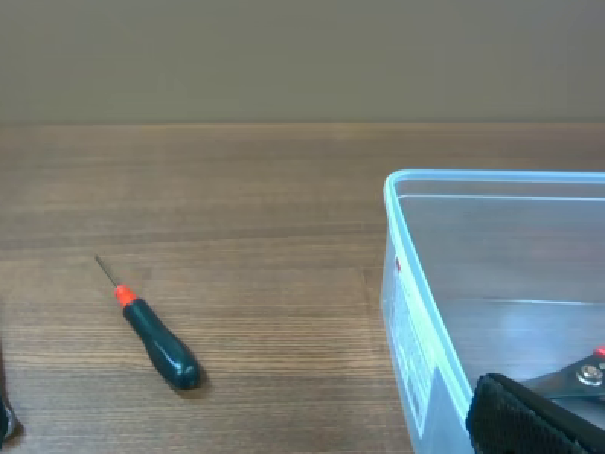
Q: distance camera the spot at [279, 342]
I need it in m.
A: 0.325 m
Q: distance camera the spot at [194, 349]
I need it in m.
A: 0.313 m
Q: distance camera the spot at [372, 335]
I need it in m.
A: 0.335 m
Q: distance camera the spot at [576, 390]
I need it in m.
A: 0.298 m
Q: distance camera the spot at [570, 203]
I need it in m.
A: 0.325 m
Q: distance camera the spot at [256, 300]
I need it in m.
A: 0.354 m
